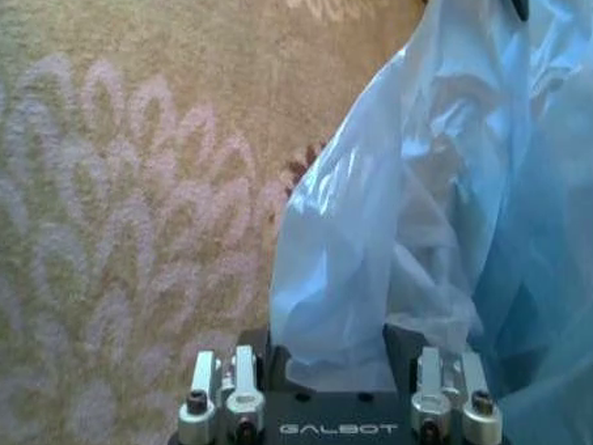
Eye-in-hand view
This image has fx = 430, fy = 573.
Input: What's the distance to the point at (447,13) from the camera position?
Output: 0.224 m
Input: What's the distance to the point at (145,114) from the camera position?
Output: 0.480 m
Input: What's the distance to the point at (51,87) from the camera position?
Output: 0.439 m
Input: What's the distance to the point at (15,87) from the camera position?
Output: 0.421 m
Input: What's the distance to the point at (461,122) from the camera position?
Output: 0.221 m
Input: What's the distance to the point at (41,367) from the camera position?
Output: 0.353 m
